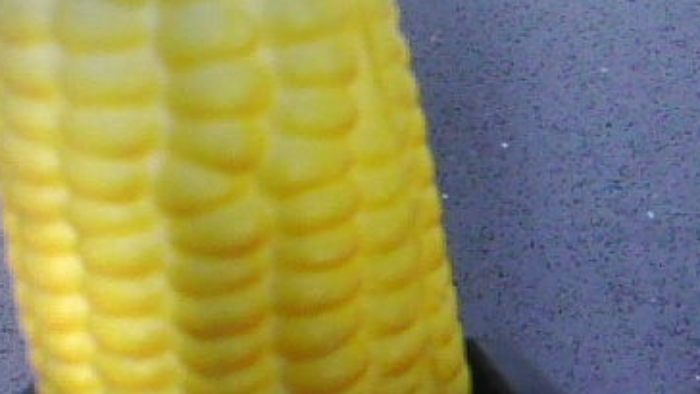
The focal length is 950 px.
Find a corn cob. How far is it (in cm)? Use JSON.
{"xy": [227, 231], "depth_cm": 8.1}
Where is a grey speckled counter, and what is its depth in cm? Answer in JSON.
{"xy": [679, 231], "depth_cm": 44.9}
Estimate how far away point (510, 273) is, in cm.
45.4
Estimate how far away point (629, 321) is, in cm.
43.2
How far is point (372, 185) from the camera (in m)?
0.086
